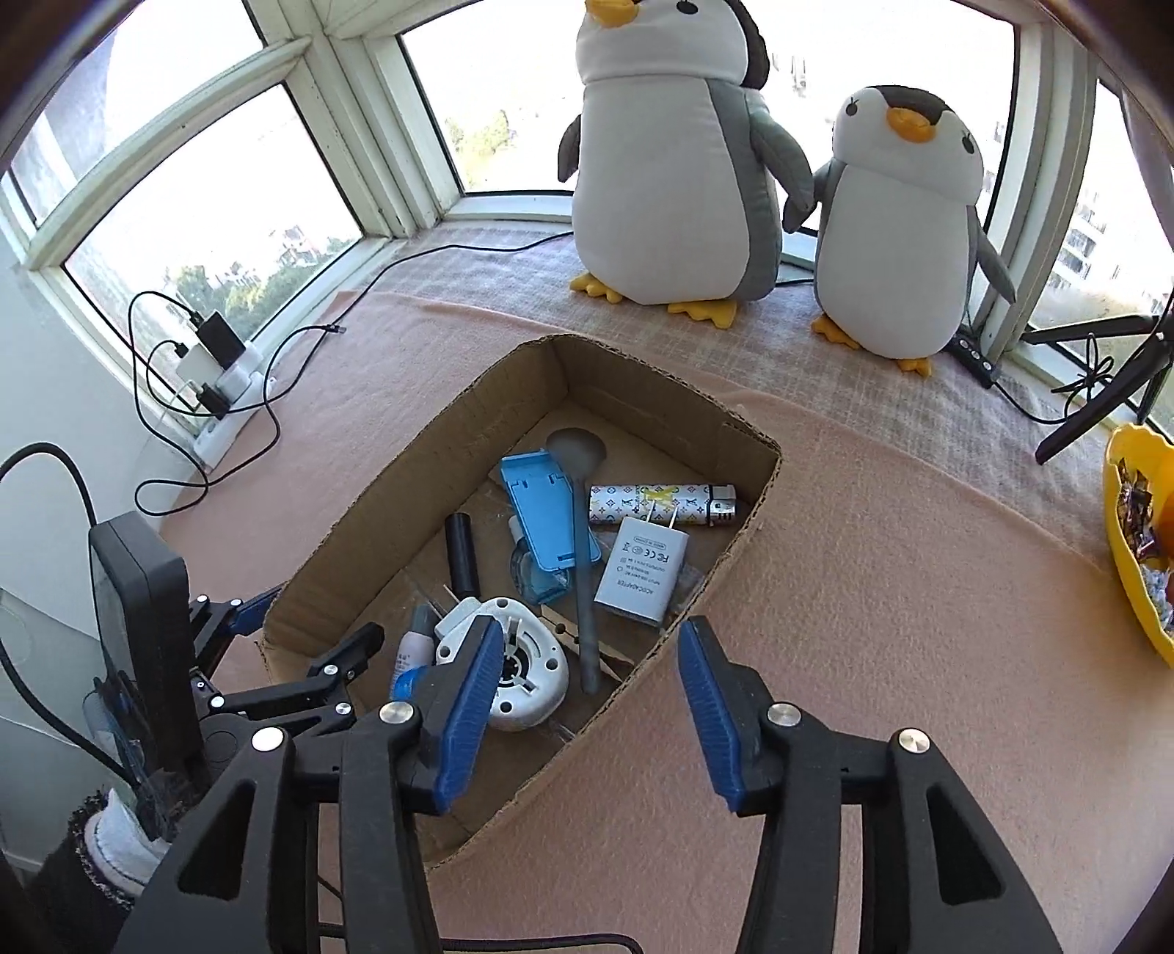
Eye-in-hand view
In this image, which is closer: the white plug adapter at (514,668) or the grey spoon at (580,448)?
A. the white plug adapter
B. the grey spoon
A.
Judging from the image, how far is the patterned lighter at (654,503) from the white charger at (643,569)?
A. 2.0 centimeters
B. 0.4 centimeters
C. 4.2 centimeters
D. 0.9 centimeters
C.
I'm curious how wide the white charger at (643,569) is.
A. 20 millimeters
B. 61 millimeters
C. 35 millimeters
C.
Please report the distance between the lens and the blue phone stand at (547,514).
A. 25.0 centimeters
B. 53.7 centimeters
A.
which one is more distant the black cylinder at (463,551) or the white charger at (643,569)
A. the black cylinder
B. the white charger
A.
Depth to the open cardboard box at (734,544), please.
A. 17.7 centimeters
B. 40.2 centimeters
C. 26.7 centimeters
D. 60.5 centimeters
A.
